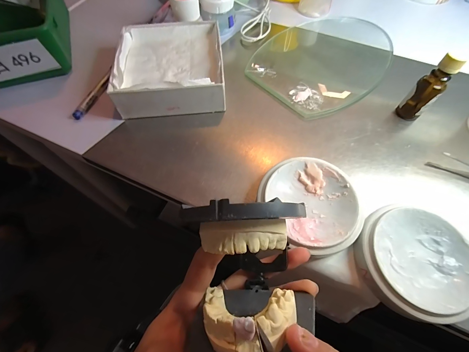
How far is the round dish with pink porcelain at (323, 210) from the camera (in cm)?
21.7
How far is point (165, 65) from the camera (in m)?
0.272
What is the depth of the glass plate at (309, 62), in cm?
33.5
